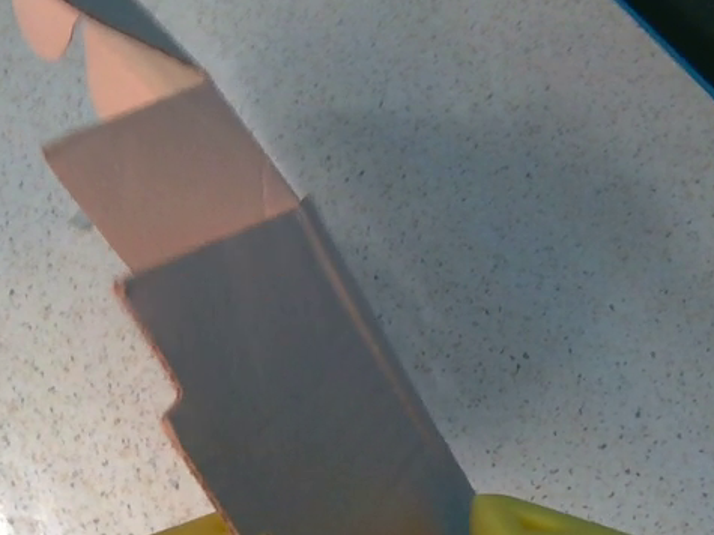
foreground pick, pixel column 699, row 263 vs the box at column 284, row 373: The box at column 284, row 373.
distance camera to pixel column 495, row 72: 46 centimeters.
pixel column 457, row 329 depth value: 38 centimeters.
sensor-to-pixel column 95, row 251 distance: 40 centimeters.
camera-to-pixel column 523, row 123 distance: 44 centimeters.
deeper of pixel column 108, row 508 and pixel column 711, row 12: Pixel column 711, row 12.
